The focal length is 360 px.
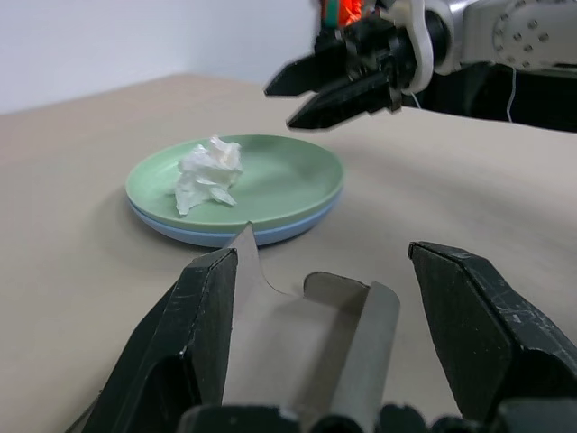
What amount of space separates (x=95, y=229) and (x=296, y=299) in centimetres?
18.1

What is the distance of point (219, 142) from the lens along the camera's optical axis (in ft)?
1.09

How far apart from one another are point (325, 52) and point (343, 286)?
0.649 feet

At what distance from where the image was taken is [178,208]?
0.997 feet

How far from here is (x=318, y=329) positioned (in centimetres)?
21.2

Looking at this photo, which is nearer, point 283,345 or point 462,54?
point 283,345

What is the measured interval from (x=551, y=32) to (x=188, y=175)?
30.5 cm

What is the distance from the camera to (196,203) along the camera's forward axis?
0.32 metres

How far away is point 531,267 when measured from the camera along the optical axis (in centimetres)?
26.9

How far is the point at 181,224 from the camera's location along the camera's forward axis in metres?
0.26

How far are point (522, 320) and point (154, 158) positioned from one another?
35.9cm

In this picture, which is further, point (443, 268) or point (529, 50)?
point (529, 50)

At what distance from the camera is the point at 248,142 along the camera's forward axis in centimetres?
42.5

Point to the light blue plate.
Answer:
(225,236)

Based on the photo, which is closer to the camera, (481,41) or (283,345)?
(283,345)

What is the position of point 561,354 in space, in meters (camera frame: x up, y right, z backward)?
(-0.022, 0.044, -0.057)

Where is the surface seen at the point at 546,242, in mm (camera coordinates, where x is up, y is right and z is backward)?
(-20, 216, -296)

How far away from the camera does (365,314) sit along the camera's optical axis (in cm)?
20.7
